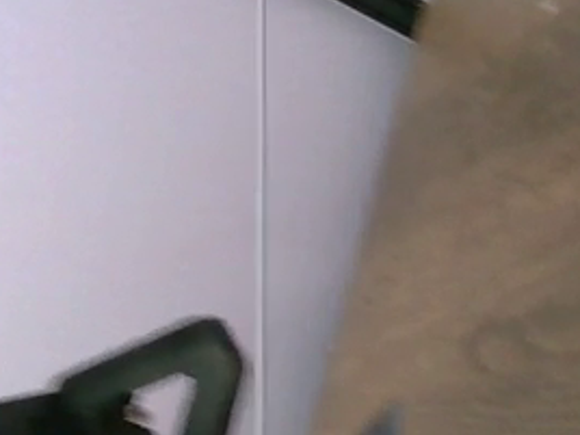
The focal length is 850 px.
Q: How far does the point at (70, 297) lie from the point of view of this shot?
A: 71.5 cm
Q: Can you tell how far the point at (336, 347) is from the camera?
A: 71.6 cm
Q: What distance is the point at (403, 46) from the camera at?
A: 92.5 cm
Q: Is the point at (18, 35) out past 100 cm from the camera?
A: No
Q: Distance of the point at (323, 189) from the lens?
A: 84.0 cm
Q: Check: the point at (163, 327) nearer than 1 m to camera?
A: Yes
